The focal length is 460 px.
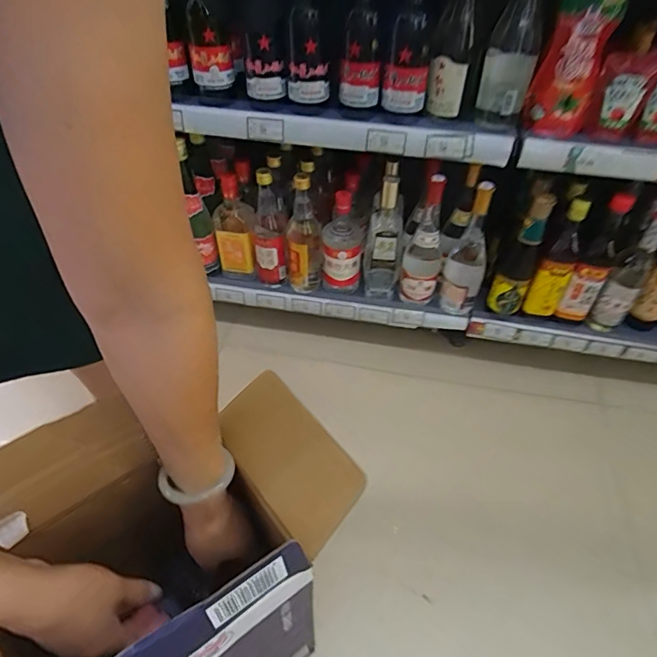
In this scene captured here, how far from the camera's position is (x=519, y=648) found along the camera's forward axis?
25.71 inches

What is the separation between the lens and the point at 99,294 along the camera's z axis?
304 mm

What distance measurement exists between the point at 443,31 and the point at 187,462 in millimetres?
666

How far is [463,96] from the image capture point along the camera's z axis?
70.6cm

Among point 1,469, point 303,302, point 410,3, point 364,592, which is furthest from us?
point 303,302

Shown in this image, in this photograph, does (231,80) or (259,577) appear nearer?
(259,577)

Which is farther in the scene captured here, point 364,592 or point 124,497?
point 364,592

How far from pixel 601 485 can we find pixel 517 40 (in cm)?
77.3

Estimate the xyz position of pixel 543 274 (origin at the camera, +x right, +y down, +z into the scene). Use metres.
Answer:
(0.396, -0.099, 0.849)

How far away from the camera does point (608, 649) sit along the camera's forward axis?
65.8 centimetres

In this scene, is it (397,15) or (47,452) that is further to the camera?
(397,15)

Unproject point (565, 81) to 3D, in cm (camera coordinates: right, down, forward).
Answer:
(34.6, -36.0, 66.9)

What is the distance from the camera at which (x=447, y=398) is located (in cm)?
100.6

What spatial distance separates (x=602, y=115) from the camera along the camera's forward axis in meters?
0.697

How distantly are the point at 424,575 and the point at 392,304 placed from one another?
0.500 metres

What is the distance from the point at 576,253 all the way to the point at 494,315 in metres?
0.186

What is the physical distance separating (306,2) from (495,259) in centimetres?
56.4

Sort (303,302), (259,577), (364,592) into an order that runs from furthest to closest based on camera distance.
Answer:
1. (303,302)
2. (364,592)
3. (259,577)

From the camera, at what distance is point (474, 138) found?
0.728 metres

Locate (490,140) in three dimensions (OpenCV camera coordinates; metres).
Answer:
(0.256, -0.296, 0.727)

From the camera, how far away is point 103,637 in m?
0.390

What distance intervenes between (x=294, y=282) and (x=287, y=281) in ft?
0.088

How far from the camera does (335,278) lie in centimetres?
94.1
